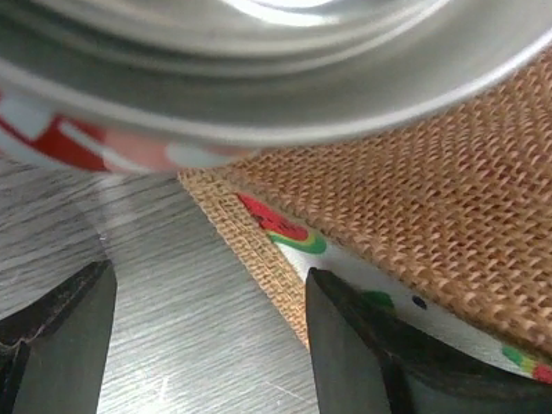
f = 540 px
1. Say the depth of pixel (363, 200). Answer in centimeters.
It's roughly 12.0 cm from the lens.
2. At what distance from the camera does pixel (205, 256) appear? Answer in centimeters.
The depth is 16.1 cm.
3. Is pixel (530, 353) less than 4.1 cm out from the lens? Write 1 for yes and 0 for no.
0
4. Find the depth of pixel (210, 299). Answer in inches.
6.6 in or so.
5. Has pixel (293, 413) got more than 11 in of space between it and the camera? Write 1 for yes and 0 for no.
0
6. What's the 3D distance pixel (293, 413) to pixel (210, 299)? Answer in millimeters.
They're about 66 mm apart.
